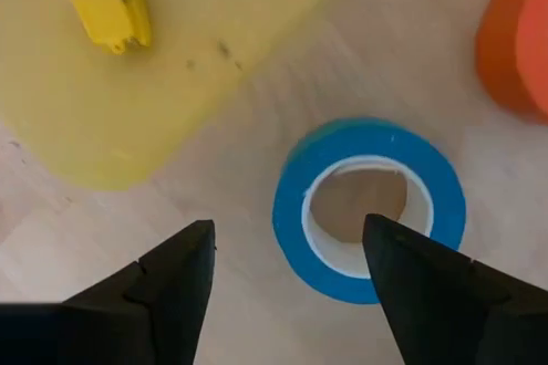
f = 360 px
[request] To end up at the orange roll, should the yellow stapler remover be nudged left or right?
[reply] right
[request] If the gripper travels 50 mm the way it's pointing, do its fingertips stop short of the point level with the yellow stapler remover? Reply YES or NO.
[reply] NO
